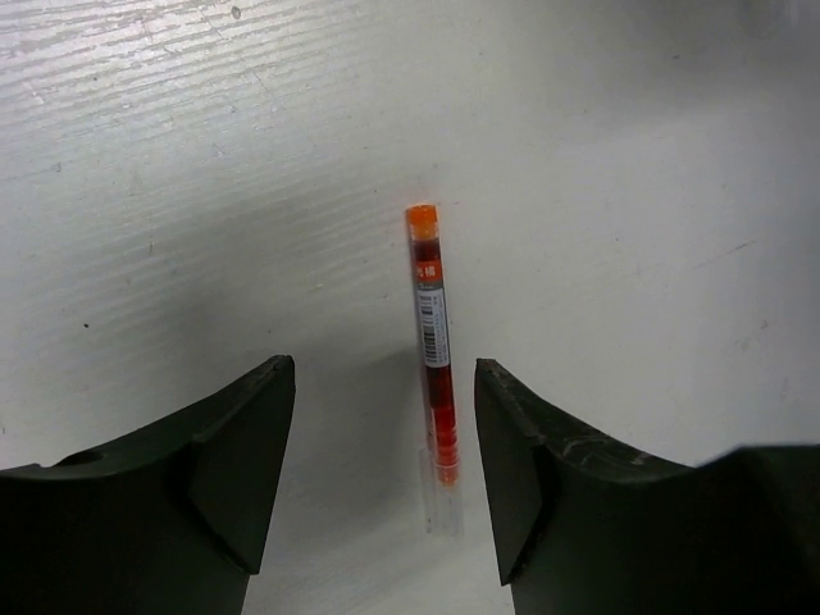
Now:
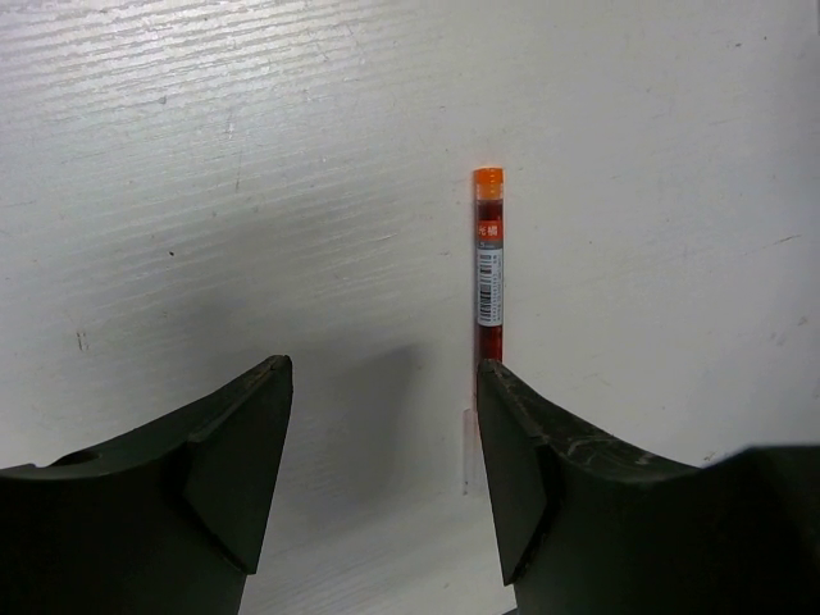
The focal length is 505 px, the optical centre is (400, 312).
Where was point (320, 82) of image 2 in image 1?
[231, 134]
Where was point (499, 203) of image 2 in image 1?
[434, 242]
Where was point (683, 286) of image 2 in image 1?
[639, 303]
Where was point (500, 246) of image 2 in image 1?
[439, 286]
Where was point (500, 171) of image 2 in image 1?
[433, 209]
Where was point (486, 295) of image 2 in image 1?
[430, 336]
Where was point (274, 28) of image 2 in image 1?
[174, 82]
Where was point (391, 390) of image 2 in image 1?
[340, 437]
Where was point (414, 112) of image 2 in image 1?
[336, 155]
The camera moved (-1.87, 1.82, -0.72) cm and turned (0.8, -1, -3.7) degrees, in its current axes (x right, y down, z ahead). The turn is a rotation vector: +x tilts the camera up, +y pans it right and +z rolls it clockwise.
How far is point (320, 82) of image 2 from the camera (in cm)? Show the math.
Same point in image 1: (231, 134)
Lens distortion: small
With the camera's turn undone = (231, 134) rotated by (-0.8, 1, 3.7) degrees = (253, 133)
Parallax in x = 253 - 320 = -67 px
Pixels from centre = 253 - 400 = -147 px
Depth = (focal length * move right - pixels from centre * move ahead) / parallax = (505 * (-1.87) - (-147) * (-0.72)) / (-67) = (-944.35 - 105.84) / (-67) = -1050.19 / (-67) = 15.7 cm
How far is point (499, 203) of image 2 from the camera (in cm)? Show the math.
Same point in image 1: (434, 242)
Lens distortion: small
With the camera's turn undone = (434, 242) rotated by (-0.8, 1, 3.7) degrees = (447, 252)
Parallax in x = 447 - 499 = -52 px
Pixels from centre = 447 - 400 = 47 px
Depth = (focal length * move right - pixels from centre * move ahead) / parallax = (505 * (-1.87) - 47 * (-0.72)) / (-52) = (-944.35 - (-33.84)) / (-52) = -910.51 / (-52) = 17.5 cm
